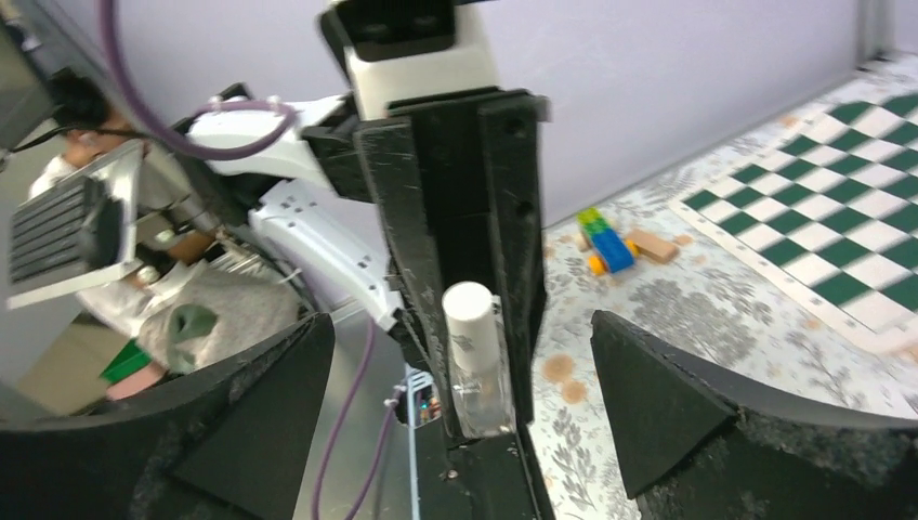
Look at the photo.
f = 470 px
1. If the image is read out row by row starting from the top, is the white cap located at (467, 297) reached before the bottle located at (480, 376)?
yes
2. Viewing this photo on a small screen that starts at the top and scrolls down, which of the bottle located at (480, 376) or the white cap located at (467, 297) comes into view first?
the white cap
